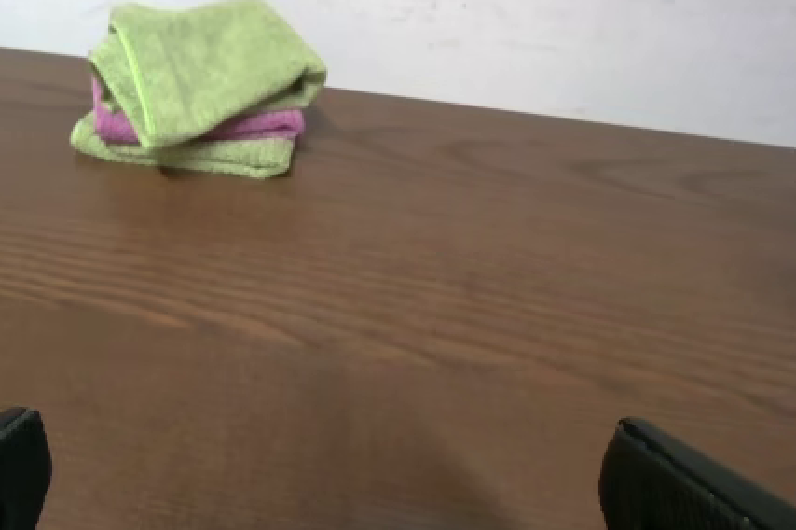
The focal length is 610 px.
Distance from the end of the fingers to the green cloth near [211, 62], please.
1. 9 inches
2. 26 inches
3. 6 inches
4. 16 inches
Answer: 4
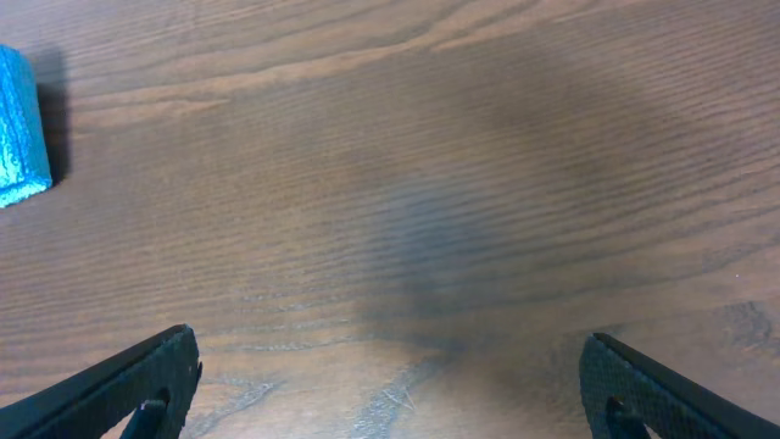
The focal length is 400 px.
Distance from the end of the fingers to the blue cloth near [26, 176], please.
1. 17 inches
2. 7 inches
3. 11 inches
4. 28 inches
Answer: 3
